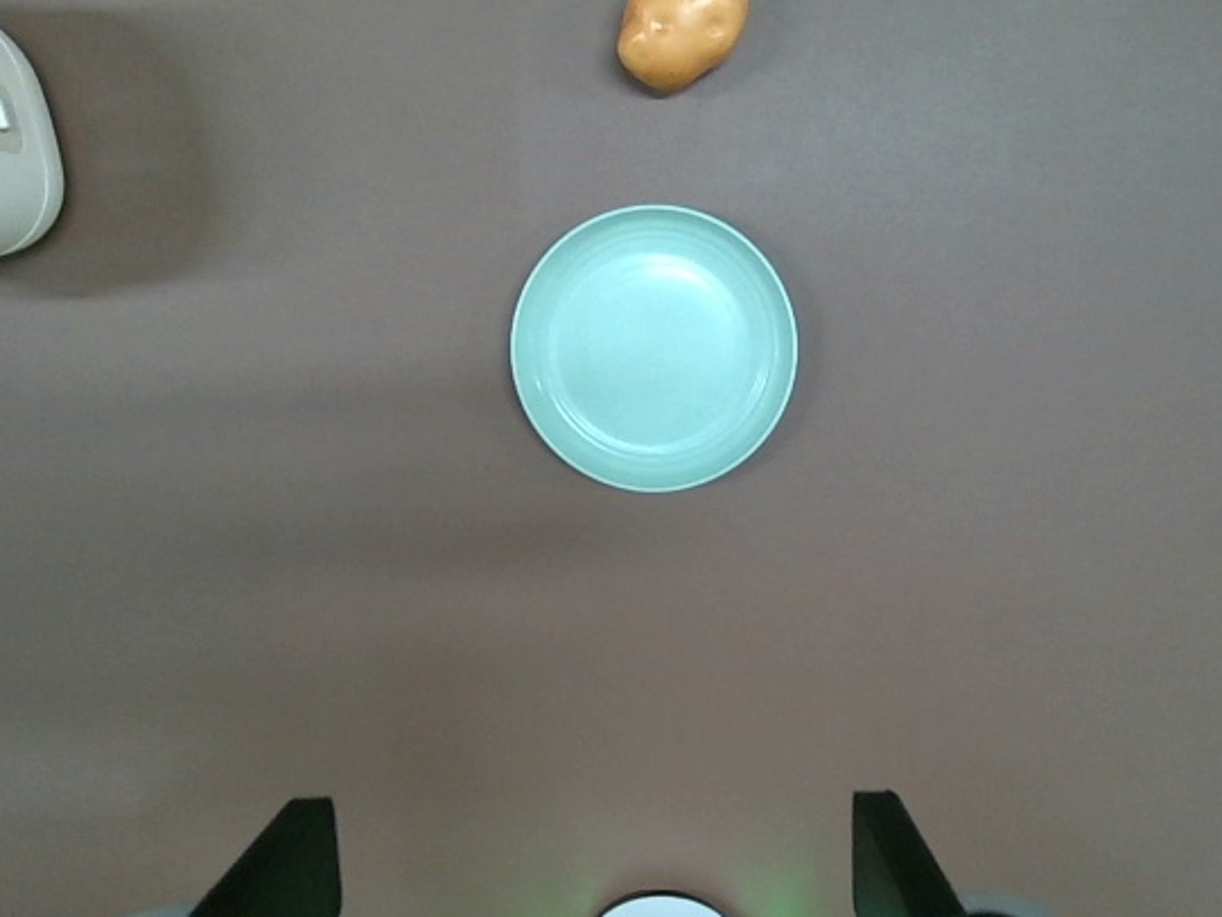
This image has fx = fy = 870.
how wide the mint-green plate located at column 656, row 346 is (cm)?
19.9

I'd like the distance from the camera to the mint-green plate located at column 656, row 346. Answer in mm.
621

